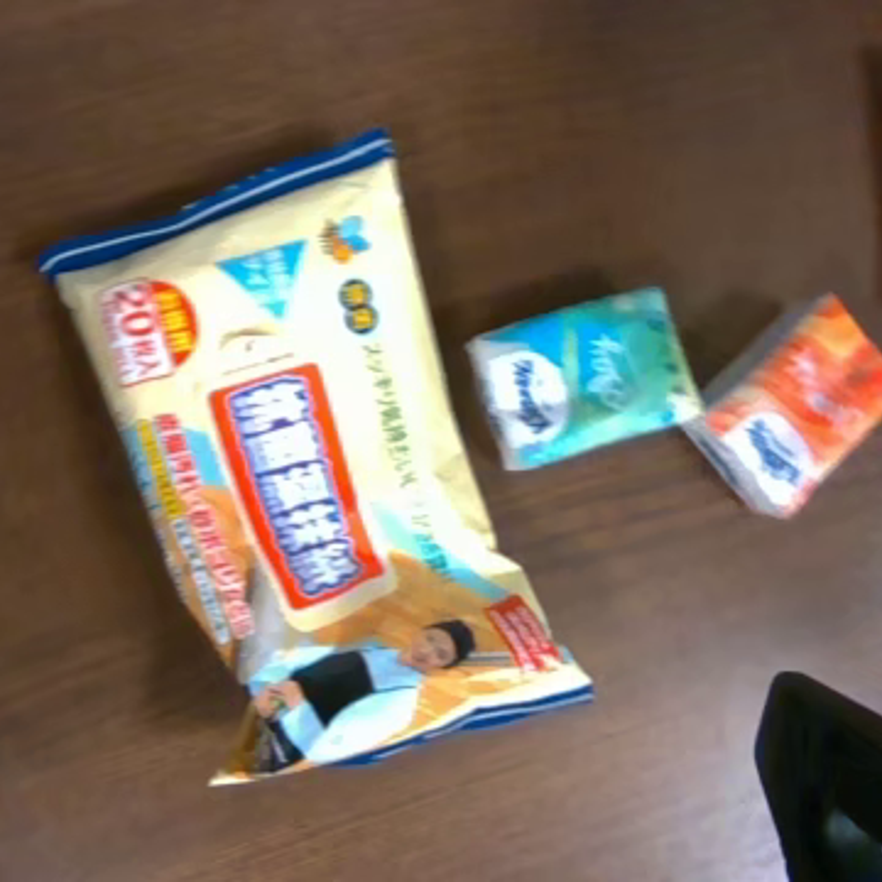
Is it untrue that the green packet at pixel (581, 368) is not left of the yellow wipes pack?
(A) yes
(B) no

B

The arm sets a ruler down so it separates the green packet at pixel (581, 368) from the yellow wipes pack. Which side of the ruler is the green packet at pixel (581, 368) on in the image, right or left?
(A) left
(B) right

B

